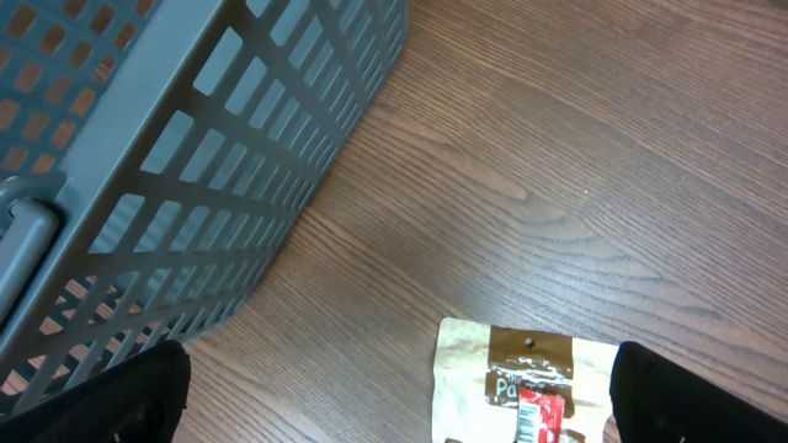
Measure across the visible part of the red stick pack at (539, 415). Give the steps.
Actual span ≈ 3.3 cm
Edges: (519, 415), (562, 416)
Span in the image = √((562 - 519)² + (416 - 415)²) = 43 px
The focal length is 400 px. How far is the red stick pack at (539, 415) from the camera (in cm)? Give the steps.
Distance from the camera = focal length × actual span / span in the image = 400 × 3.3 / 43 = 30.7 cm
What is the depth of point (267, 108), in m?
0.198
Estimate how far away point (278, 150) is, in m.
0.236
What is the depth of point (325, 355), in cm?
37.3
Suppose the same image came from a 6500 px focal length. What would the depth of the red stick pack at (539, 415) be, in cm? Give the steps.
Distance from the camera = focal length × actual span / span in the image = 6500 × 3.3 / 43 = 498.8 cm
